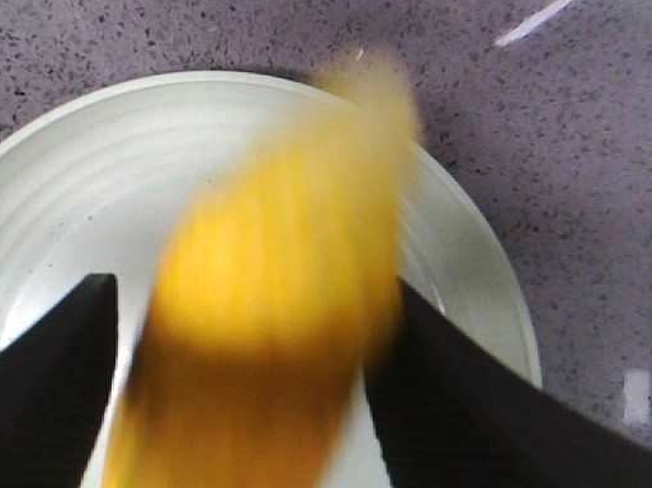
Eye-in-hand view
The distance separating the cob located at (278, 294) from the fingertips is 0.9 inches.
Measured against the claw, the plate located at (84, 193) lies left.
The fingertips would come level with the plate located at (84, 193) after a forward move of 3.3 inches.
